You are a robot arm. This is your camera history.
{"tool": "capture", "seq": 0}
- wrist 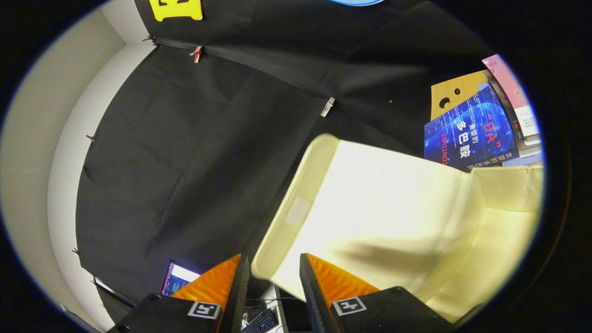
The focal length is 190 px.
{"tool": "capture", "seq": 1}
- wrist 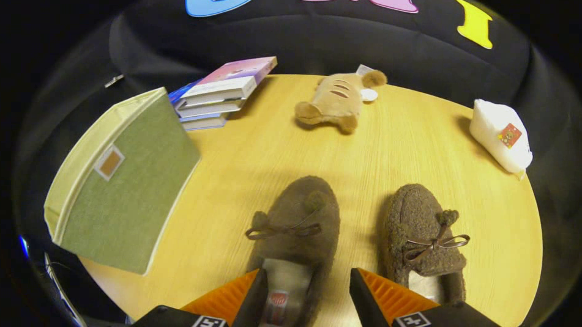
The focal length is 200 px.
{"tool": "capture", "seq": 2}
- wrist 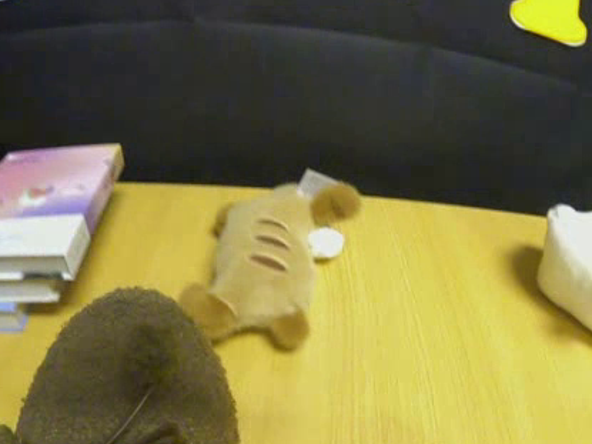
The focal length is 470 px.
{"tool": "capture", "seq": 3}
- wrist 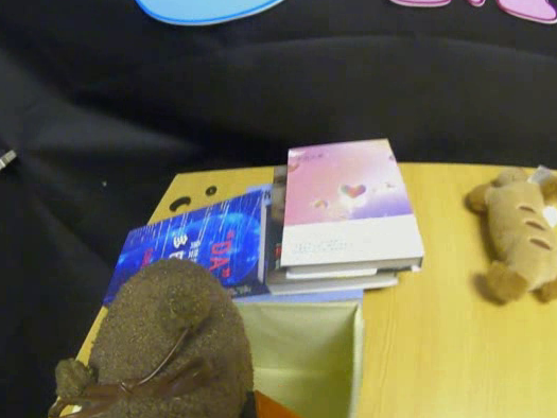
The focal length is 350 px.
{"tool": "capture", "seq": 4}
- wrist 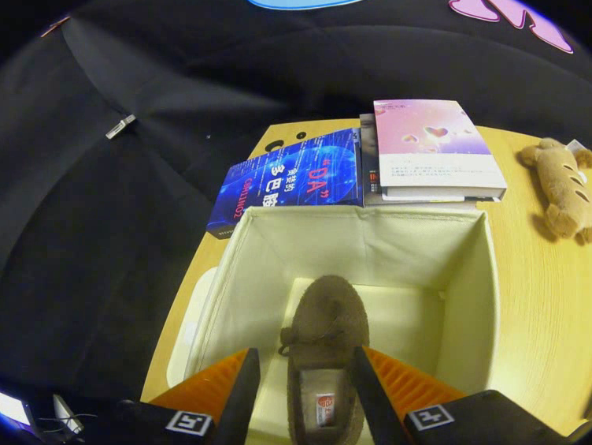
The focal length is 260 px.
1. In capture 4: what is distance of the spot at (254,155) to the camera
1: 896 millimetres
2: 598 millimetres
2
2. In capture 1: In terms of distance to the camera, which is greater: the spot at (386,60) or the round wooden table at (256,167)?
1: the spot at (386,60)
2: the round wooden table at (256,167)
1
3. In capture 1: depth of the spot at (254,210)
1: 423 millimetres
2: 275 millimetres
2
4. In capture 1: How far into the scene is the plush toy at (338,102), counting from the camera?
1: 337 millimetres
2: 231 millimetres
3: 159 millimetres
1
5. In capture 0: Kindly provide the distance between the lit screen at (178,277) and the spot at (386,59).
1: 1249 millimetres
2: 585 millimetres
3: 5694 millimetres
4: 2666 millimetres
1
